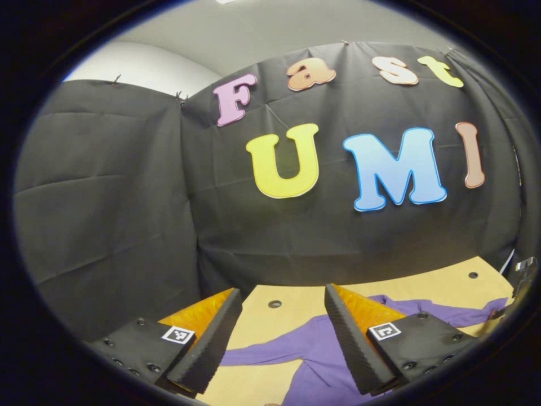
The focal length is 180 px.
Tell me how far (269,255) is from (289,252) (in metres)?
0.110

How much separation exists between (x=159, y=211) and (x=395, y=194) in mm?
1184

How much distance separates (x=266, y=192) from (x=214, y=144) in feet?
1.571

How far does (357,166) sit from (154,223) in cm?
106.0

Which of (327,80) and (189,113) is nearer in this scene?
(327,80)

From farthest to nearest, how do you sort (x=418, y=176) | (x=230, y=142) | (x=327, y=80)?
(x=230, y=142) > (x=327, y=80) > (x=418, y=176)

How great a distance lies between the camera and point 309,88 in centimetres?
71.5

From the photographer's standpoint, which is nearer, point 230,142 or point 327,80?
point 327,80

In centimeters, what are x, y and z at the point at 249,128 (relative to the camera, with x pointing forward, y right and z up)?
(86.7, -11.1, 44.0)

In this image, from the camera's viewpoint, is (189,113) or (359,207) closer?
(359,207)

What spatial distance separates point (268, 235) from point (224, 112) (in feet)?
2.810

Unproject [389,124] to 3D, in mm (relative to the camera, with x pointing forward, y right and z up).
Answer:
(563, 487, 376)

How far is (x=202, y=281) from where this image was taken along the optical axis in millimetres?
1059

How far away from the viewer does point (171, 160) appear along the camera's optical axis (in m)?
1.057

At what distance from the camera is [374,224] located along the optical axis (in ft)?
2.062

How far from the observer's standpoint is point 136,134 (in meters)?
0.808

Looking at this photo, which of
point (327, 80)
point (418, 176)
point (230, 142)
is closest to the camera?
point (418, 176)

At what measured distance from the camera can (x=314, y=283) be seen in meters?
0.749

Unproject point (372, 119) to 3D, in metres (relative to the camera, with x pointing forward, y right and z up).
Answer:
(0.595, 0.420, 0.403)

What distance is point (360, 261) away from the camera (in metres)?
0.662

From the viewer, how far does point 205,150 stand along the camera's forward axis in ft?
3.307

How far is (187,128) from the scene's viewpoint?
109.1 centimetres

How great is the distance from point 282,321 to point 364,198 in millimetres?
623
